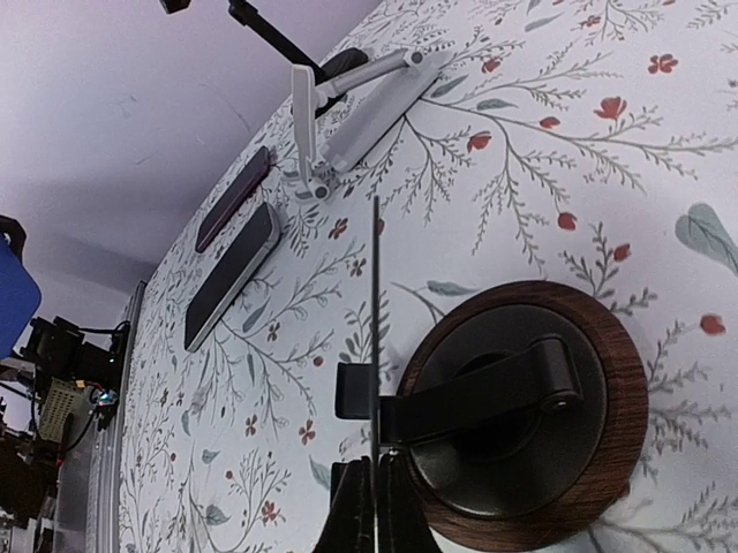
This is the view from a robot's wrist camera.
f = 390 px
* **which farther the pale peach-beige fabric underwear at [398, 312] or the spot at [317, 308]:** pale peach-beige fabric underwear not visible
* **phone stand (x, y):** [600, 438]
